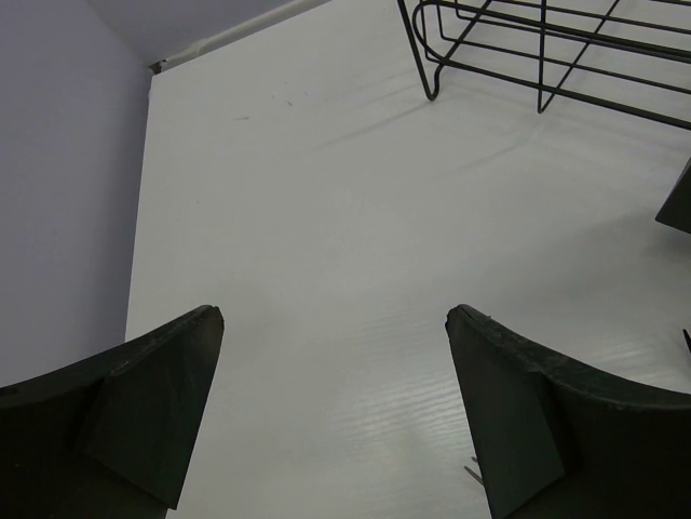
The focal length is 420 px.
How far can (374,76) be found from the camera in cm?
40.3

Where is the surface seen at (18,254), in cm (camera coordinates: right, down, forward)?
(-26.2, -0.9, 33.3)

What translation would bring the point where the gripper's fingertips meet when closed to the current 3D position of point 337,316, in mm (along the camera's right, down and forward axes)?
(-3, 22, 167)

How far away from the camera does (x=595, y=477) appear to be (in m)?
0.064

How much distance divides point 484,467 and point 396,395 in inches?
6.71

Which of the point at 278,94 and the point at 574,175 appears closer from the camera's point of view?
the point at 574,175

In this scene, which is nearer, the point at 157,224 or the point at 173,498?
the point at 173,498

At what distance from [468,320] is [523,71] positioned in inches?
12.02

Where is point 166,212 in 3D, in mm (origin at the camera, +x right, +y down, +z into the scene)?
(-181, -53, 419)

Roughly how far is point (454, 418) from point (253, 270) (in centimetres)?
19.7

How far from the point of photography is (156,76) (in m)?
0.517

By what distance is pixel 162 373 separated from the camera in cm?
10.4

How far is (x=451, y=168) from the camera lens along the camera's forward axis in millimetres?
336

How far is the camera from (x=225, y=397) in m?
0.320

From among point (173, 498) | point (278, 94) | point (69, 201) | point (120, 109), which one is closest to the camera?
point (173, 498)

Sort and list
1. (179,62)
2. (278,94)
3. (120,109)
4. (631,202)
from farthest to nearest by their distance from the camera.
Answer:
(179,62), (120,109), (278,94), (631,202)

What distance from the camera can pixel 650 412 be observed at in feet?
0.166

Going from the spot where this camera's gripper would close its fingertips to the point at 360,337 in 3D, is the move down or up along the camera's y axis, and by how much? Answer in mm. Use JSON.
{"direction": "down", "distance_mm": 36}

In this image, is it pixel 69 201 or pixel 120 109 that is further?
pixel 120 109

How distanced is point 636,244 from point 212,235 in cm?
33.3

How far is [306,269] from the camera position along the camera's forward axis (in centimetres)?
34.2

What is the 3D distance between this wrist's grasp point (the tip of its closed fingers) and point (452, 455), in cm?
16.2

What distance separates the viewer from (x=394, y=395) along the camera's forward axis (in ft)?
0.924

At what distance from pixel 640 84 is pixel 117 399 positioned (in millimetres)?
384

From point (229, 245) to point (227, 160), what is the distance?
0.323ft

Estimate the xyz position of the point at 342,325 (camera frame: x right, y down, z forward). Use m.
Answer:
(-0.004, 0.045, 0.313)

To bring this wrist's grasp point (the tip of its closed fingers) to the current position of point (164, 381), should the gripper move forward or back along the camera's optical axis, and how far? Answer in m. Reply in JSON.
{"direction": "back", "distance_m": 0.044}
